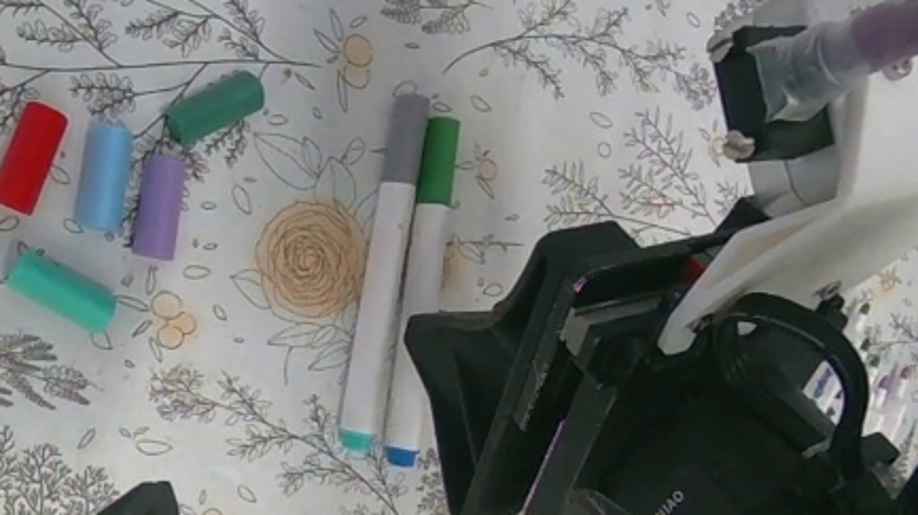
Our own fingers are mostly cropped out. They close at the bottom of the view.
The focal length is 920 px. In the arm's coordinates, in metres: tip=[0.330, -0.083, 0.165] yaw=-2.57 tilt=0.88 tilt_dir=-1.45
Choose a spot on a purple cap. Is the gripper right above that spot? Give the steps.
Purple cap: pixel (162, 179)
Spot straight below the gripper: (148, 401)
Offset right in the image ≈ 0.003 m
Offset up in the image ≈ 0.068 m
Image right, in the arm's axes = (cos(yaw), sin(yaw)) = (cos(-2.57), sin(-2.57)) = (-0.841, -0.541)
Image up, in the arm's axes = (-sin(yaw), cos(yaw)) = (0.541, -0.841)
Move = offset right * image right + offset up * image up = 0.003 * (-0.841, -0.541) + 0.068 * (0.541, -0.841) = (0.034, -0.059) m
Target = tip + move = (0.330, -0.083) + (0.034, -0.059) = (0.364, -0.142) m
Length of the move = sqrt(0.034^2 + (-0.059)^2) = 0.068 m
Lined up (within 0.02 m)? 0.068 >= 0.02, so no
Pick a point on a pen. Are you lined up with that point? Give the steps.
Pen: pixel (425, 274)
Spot straight below the gripper: (148, 401)
Offset right in the image ≈ 0.094 m
Offset up in the image ≈ 0.041 m
Image right, in the arm's axes = (cos(yaw), sin(yaw)) = (cos(-2.57), sin(-2.57)) = (-0.841, -0.541)
Image up, in the arm's axes = (-sin(yaw), cos(yaw)) = (0.541, -0.841)
Move = offset right * image right + offset up * image up = 0.094 * (-0.841, -0.541) + 0.041 * (0.541, -0.841) = (-0.057, -0.085) m
Target = tip + move = (0.330, -0.083) + (-0.057, -0.085) = (0.273, -0.168) m
Length of the move = sqrt((-0.057)^2 + (-0.085)^2) = 0.102 m
Lined up (within 0.02 m)? 0.102 >= 0.02, so no
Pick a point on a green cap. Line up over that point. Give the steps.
Green cap: pixel (442, 128)
Spot straight below the gripper: (148, 401)
Offset right in the image ≈ 0.100 m
Offset up in the image ≈ 0.091 m
Image right, in the arm's axes = (cos(yaw), sin(yaw)) = (cos(-2.57), sin(-2.57)) = (-0.841, -0.541)
Image up, in the arm's axes = (-sin(yaw), cos(yaw)) = (0.541, -0.841)
Move = offset right * image right + offset up * image up = 0.100 * (-0.841, -0.541) + 0.091 * (0.541, -0.841) = (-0.035, -0.131) m
Target = tip + move = (0.330, -0.083) + (-0.035, -0.131) = (0.295, -0.214) m
Length of the move = sqrt((-0.035)^2 + (-0.131)^2) = 0.136 m
Lined up already (within 0.02 m)? 0.136 >= 0.02, so no
